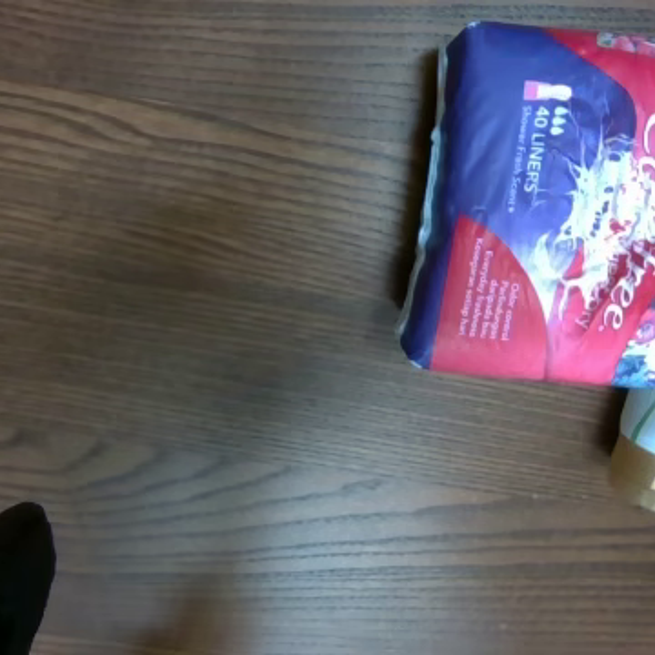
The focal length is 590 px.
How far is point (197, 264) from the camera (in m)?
0.275
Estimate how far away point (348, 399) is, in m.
0.295
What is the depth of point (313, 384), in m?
0.292
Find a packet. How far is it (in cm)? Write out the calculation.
Position in the image: (606, 128)
Edges: (565, 381), (618, 35)
Apparent span = sqrt((618 - 565)^2 + (381 - 35)^2) = 350 px
Actual span: about 12.9 cm
Depth = focal length * actual span / apparent span = 590 * 12.9 / 350 = 21.7 cm
